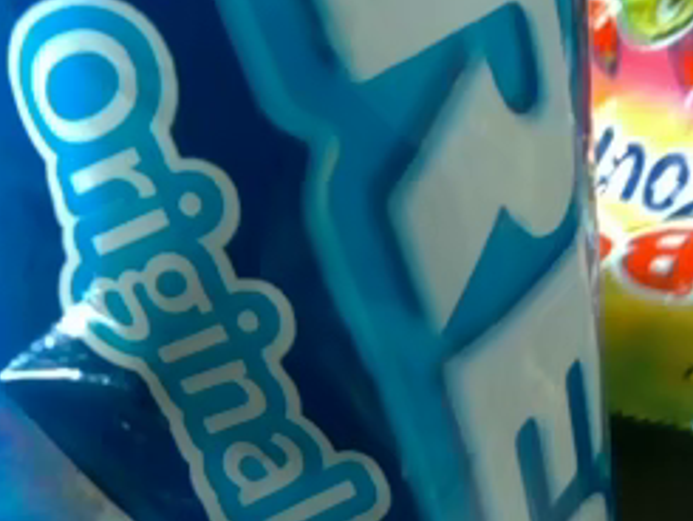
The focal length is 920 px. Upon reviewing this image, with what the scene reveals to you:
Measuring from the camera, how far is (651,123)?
169 millimetres

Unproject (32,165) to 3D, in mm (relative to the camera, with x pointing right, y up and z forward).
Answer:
(-19, 6, 57)

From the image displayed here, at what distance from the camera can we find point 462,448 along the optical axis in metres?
0.06

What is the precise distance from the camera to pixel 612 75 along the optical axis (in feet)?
0.55

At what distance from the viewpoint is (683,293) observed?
7.62 inches

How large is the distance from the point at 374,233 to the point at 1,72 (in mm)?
25

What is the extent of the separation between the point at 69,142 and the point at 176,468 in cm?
2.2

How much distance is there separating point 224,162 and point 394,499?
24 mm

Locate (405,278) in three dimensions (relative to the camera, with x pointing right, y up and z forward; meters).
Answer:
(0.004, -0.001, 0.059)

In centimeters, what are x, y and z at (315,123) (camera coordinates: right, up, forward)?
(-0.2, 0.8, 5.6)

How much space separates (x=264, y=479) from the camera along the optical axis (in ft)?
0.19

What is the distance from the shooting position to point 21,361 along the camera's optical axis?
6.0 centimetres

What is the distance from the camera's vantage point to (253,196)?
0.185 feet

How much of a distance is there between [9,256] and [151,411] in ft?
0.04

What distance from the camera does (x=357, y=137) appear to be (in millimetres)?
57

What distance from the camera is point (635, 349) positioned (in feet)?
0.67

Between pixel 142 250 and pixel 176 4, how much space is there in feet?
0.05
